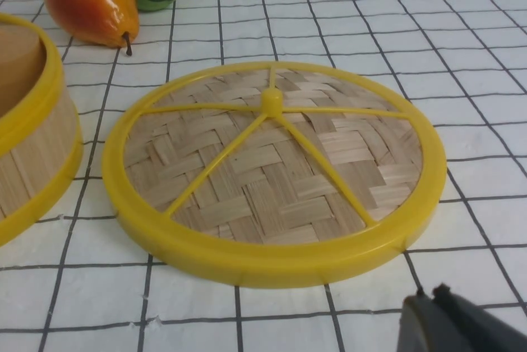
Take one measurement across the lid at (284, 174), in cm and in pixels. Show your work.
Real span ≈ 20.6 cm
Opposite edges: (102, 174), (445, 174)
Apparent span = 445 − 102 = 343 px
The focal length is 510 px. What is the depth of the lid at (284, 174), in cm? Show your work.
Distance = focal length × real span ÷ apparent span = 510 × 20.6 ÷ 343 = 30.6 cm
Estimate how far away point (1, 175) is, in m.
0.279
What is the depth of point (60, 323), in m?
0.257
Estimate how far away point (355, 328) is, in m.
0.248
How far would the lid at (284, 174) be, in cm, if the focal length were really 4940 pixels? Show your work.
Distance = focal length × real span ÷ apparent span = 4940 × 20.6 ÷ 343 = 296.7 cm
